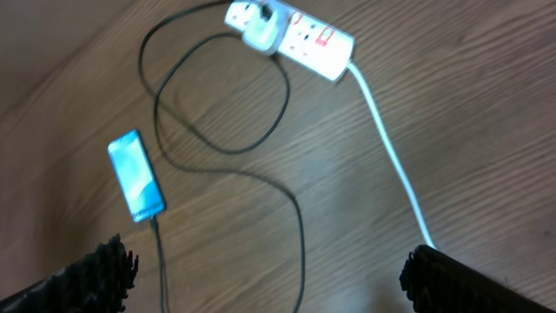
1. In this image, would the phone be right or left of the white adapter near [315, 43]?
left
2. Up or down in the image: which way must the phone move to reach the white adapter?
up
